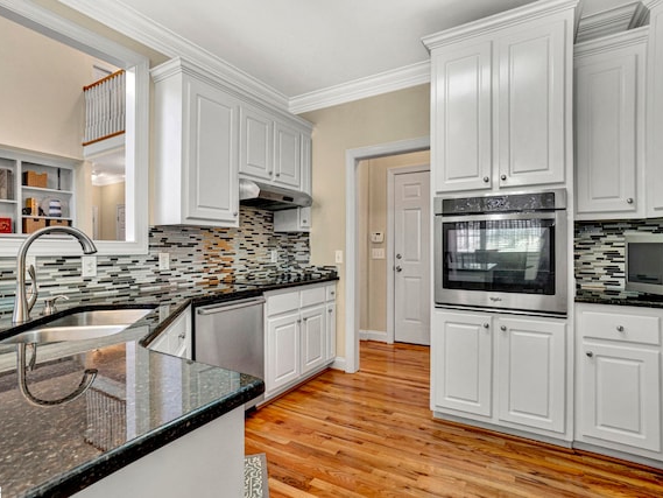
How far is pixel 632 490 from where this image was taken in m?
1.74

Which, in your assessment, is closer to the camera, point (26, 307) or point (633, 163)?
point (26, 307)

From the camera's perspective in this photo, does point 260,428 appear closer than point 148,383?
No

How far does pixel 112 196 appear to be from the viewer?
556 cm

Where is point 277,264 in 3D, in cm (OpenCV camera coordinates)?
(-54, 15, 368)

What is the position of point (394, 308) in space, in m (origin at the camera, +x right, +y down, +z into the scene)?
(0.80, 0.75, 4.59)

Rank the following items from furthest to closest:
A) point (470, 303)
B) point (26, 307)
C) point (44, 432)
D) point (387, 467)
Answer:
1. point (470, 303)
2. point (387, 467)
3. point (26, 307)
4. point (44, 432)

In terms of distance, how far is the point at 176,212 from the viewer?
7.99 ft

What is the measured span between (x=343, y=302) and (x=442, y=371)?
1.25 metres

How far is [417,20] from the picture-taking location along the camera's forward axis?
240 cm

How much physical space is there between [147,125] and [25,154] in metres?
3.05

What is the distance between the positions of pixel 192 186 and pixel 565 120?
235 centimetres

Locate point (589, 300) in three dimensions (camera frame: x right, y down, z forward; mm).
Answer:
(1456, 290, 2021)

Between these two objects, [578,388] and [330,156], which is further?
[330,156]

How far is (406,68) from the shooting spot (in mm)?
3019

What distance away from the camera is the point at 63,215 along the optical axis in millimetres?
4743

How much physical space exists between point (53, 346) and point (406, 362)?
332 cm

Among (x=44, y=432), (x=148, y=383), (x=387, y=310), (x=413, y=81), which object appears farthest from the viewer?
(x=387, y=310)

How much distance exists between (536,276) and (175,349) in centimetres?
205

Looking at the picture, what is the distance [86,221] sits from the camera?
4815 millimetres

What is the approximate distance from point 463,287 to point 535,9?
169 cm

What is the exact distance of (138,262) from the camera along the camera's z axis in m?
2.45

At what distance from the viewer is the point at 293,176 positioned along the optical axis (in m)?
3.41
